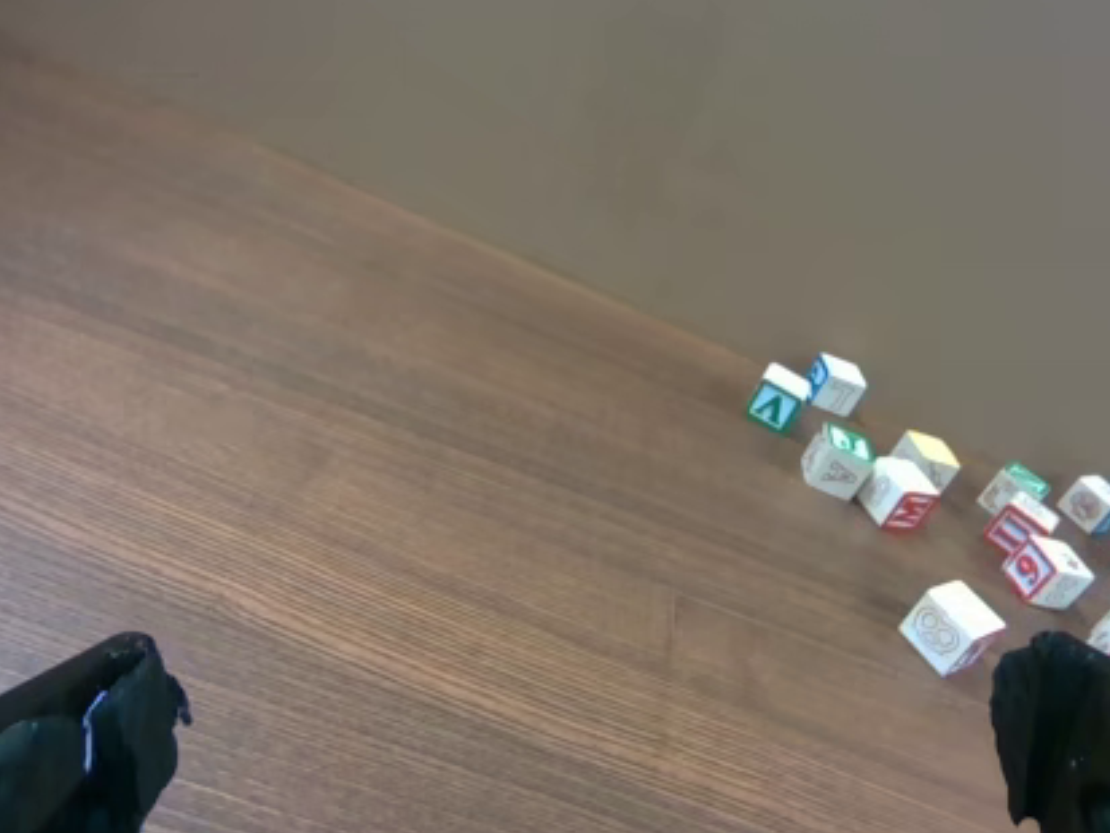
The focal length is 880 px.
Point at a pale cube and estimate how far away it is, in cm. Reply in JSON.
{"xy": [952, 624], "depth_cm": 42.1}
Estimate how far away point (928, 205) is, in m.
0.588
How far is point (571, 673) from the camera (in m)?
0.331
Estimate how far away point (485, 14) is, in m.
0.566
